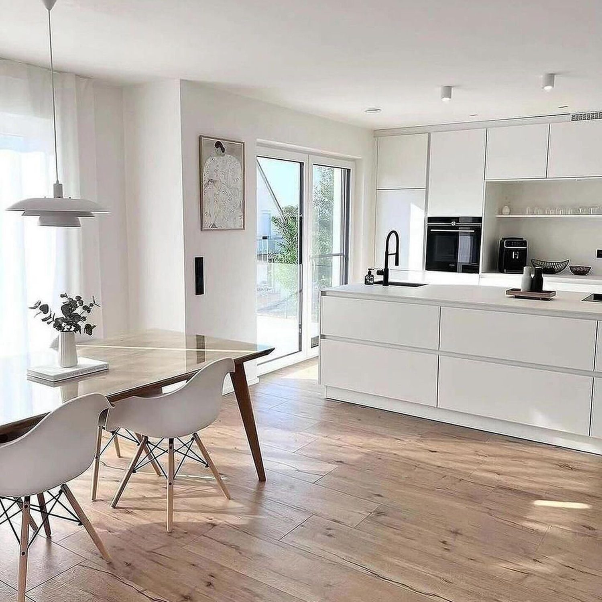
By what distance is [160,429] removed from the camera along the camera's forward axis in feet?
9.26

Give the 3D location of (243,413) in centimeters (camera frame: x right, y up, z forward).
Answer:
(-32, -63, 342)

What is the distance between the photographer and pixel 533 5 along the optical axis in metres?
2.85

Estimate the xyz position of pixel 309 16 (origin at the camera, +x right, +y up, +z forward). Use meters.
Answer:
(0.04, 1.41, 3.04)

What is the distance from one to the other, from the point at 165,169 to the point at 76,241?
85 cm

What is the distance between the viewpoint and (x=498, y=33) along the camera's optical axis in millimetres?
3281

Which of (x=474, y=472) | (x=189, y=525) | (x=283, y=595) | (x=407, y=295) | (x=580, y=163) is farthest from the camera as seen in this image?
(x=580, y=163)

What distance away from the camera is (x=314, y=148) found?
5945mm

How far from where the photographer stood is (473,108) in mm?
5438

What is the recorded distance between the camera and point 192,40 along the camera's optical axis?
3455mm

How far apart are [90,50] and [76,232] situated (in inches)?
51.9

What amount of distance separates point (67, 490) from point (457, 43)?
120 inches

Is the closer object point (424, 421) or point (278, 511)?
point (278, 511)

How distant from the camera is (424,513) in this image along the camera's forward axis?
10.1 feet

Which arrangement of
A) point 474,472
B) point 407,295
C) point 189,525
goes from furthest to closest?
point 407,295, point 474,472, point 189,525

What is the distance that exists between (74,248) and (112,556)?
8.04 feet

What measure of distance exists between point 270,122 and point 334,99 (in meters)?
0.61

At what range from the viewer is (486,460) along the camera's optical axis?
3.76 meters

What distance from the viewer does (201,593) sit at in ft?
7.89

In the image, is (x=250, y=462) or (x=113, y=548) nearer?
(x=113, y=548)

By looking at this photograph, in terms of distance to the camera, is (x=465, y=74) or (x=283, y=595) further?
(x=465, y=74)

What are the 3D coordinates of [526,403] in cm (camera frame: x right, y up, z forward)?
(148, -67, 402)

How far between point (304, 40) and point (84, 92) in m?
1.84
